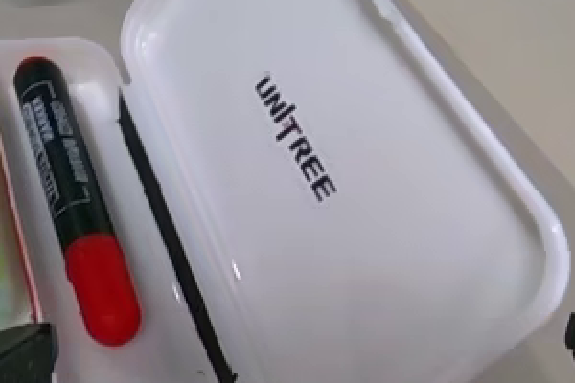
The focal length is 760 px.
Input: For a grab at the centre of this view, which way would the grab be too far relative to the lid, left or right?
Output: left
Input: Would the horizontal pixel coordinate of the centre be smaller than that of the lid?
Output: yes
